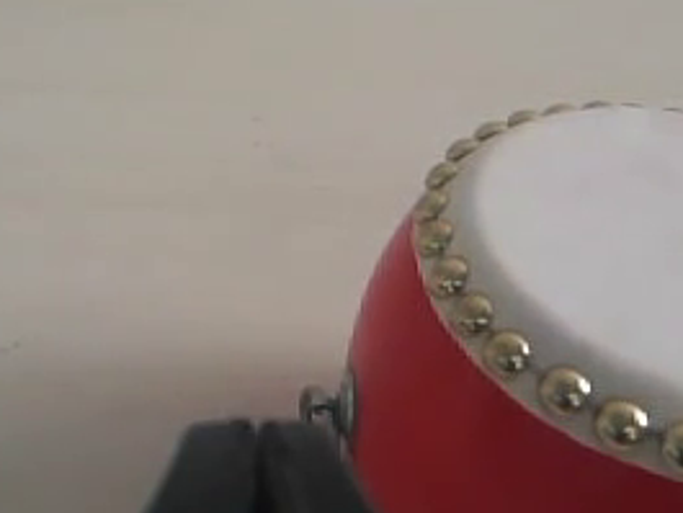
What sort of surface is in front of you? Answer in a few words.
A plain, pale beige surface
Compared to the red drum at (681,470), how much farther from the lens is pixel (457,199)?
1.7 inches.
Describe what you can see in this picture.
A red drum with a white top and a ring of shiny gold studs sits on a pale surface, with the dark tips of my gripper at the bottom edge.
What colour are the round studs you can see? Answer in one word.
Gold
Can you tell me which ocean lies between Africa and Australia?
The Indian Ocean lies between Africa and Australia.
